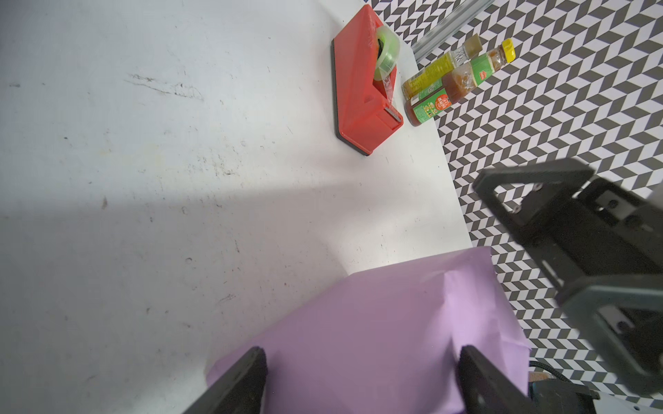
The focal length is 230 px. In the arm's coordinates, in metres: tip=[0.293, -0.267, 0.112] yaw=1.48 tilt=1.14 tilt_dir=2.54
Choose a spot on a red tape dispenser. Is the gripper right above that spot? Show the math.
Red tape dispenser: at (367, 118)
Going straight down, the gripper lands at: (351, 354)
Error right in the picture ≈ 0.077 m
Error up in the picture ≈ 0.222 m
Picture right, in the arm's axes = (cos(yaw), sin(yaw)) = (cos(1.48), sin(1.48)) = (0.091, 0.996)
Picture up, in the arm's axes = (-sin(yaw), cos(yaw)) = (-0.996, 0.091)
Move = error right · picture right + error up · picture up = 0.077 · (0.091, 0.996) + 0.222 · (-0.996, 0.091) = (-0.214, 0.097) m
Goal = tip + move = (0.293, -0.267) + (-0.214, 0.097) = (0.079, -0.170) m
Length of the move = √((-0.214)² + 0.097²) = 0.235 m
Lined up (within 0.02 m)? 0.235 ≥ 0.02, so no
